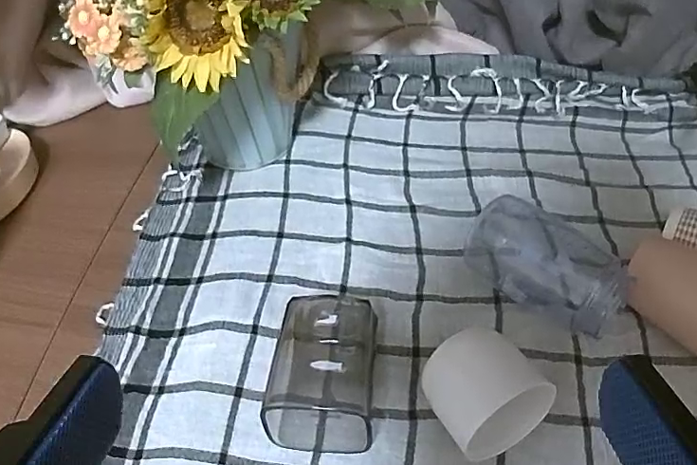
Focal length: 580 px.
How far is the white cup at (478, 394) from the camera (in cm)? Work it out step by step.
True size ≈ 6.2 cm
Edge pixels: (445, 426), (522, 353)
Apparent size = √((522 − 445)² + (426 − 353)²) = 106 px
Depth = focal length × true size ÷ apparent size = 580 × 6.2 ÷ 106 = 33.9 cm
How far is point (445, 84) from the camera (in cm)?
64.4
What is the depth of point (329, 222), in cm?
51.2
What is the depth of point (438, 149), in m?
0.593
